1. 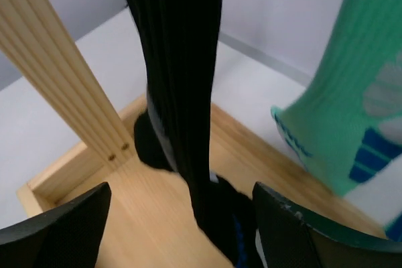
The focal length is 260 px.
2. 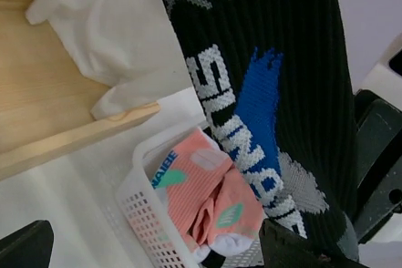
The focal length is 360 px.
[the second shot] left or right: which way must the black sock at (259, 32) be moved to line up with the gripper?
Left

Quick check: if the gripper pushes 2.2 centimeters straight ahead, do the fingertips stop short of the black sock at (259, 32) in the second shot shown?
Yes

